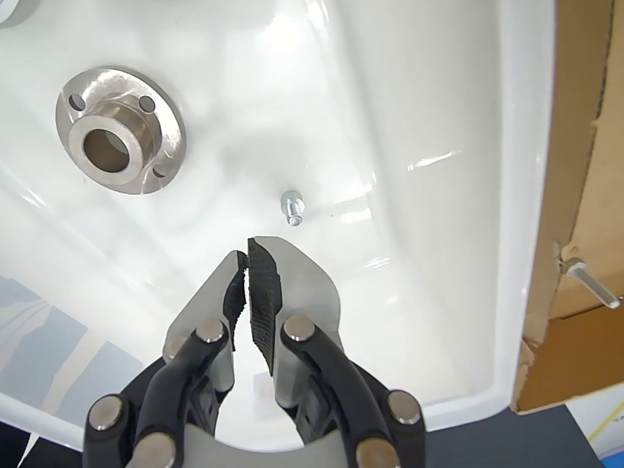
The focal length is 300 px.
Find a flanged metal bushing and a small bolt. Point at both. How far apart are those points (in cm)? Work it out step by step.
Flanged metal bushing: at (119, 128), depth ~ 12.0 cm
Small bolt: at (292, 207), depth ~ 16.0 cm
Offset in the image plane ~ 7.8 cm
Depth offset = 16.0 - 12.0 = 4.0 cm
Distance = sqrt(offset in the image plane**2 + depth offset**2) = sqrt(7.8**2 + 4.0**2) = 8.8 cm
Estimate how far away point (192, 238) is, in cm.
18.1
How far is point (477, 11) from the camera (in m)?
0.103
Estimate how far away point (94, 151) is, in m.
0.132
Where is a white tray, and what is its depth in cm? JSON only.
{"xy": [383, 67], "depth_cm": 12.3}
